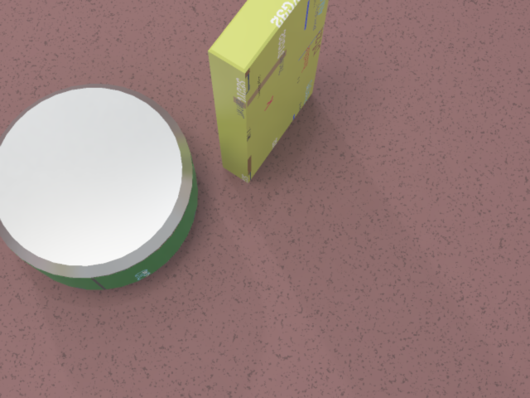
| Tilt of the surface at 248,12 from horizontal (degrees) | 0 |
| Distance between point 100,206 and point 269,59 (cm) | 9.5 |
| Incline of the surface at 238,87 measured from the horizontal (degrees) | 90 |
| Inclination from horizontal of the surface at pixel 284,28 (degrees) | 89 |
